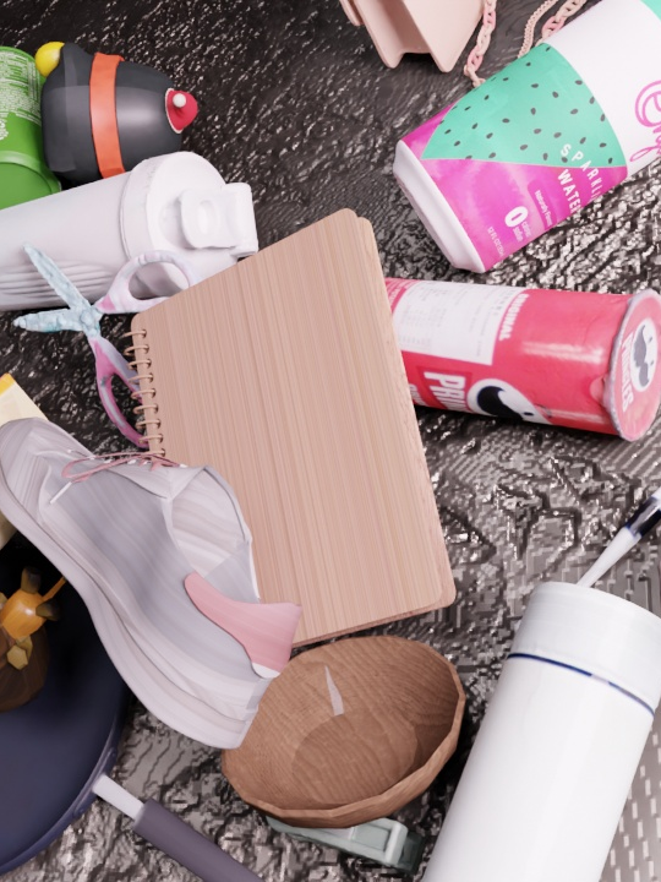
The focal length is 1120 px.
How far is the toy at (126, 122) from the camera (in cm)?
83.0
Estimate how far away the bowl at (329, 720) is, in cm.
52.3
